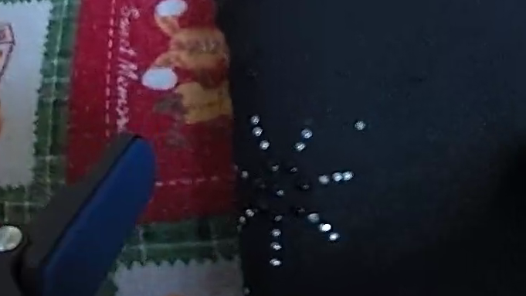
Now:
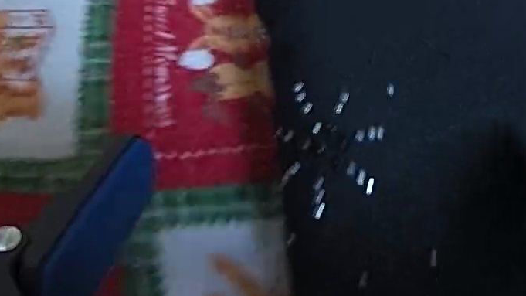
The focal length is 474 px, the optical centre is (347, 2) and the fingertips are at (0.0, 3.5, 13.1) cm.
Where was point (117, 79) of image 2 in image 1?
[76, 100]
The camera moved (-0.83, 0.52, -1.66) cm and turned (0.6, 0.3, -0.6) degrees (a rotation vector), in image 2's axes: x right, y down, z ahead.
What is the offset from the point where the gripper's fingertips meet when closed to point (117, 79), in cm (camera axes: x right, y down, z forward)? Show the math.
Match in image 1: (76, 100)
Lens distortion: too large to triangulate
Depth ~ 14.3 cm
Right of the camera ~ -7.7 cm
Down from the camera ~ 2.6 cm
From the fingertips = (right, down, depth) - fingertips = (-7.7, 2.6, 14.3) - (0.0, 3.5, 13.1) = (-7.7, -0.9, 1.2) cm
If I closed now, would that point be between the fingertips? no
